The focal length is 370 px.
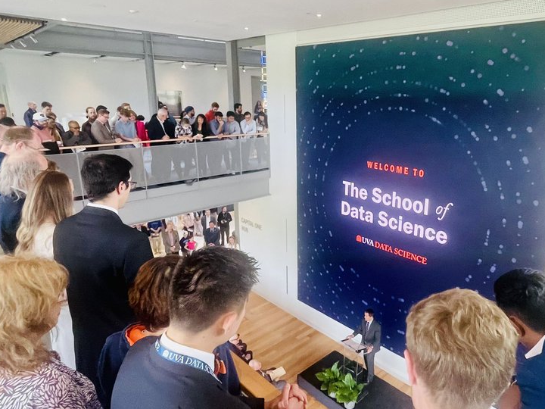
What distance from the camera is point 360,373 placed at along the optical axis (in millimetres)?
6427

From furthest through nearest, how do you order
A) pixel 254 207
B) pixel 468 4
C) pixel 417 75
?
pixel 254 207, pixel 417 75, pixel 468 4

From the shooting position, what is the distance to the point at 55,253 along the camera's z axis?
237 centimetres

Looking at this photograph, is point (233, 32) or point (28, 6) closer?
point (28, 6)

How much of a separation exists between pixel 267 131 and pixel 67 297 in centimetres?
631

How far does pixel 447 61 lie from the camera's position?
464 centimetres

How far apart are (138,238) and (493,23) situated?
459 cm

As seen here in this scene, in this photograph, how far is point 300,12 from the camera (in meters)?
5.09

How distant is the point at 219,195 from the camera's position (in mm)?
7862

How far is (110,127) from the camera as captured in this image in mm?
8947

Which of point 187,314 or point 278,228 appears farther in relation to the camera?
point 278,228

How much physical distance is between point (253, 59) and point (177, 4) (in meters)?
11.8

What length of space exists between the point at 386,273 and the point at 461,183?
2.07 metres

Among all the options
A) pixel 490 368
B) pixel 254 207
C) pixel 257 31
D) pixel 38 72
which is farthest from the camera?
pixel 38 72

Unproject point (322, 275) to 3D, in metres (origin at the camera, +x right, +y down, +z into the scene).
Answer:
(1.05, 1.41, 7.41)

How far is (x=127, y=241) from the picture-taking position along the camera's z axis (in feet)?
7.32

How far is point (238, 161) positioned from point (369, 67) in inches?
136

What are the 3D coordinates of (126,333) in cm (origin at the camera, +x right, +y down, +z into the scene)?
(-59, 54, 172)

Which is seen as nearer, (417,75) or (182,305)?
(182,305)

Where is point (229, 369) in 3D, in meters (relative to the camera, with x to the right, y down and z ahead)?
(-0.15, 0.64, 1.52)

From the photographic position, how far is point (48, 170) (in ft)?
8.84

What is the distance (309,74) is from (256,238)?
424 centimetres

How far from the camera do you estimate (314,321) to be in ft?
26.3
